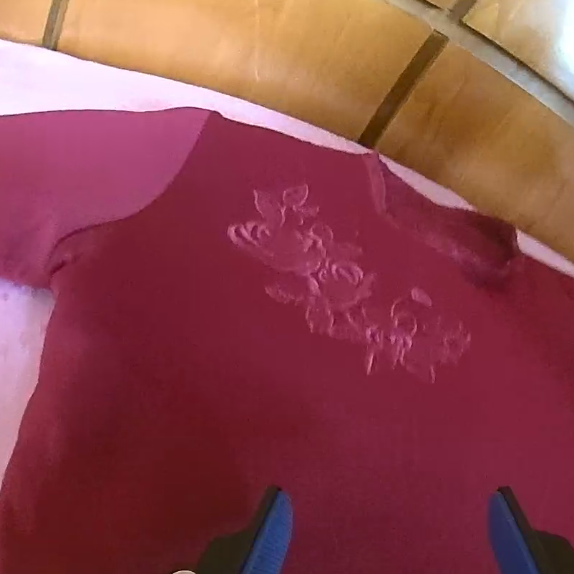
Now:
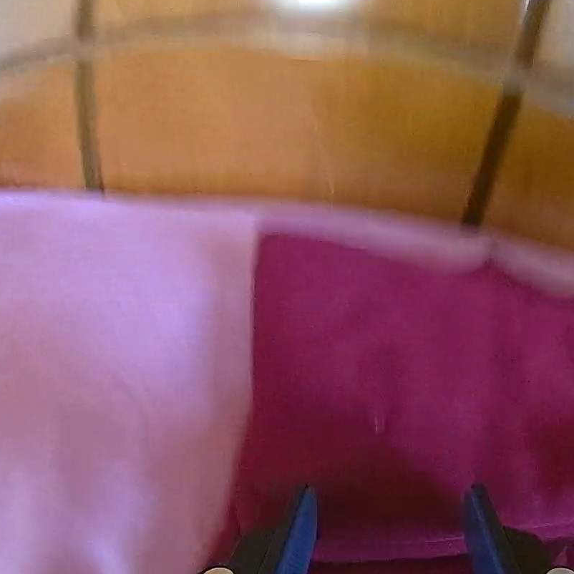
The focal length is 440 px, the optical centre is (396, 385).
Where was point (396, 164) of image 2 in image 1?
[316, 73]
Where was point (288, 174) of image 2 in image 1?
[220, 62]
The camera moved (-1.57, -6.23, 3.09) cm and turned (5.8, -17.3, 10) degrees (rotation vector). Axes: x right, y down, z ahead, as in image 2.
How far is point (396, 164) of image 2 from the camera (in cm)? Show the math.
Same point in image 1: (316, 73)
Lens distortion: too large to triangulate
Depth ~ 36.3 cm
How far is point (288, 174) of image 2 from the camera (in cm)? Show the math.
Same point in image 1: (220, 62)
Lens distortion: too large to triangulate
Depth ~ 36.0 cm
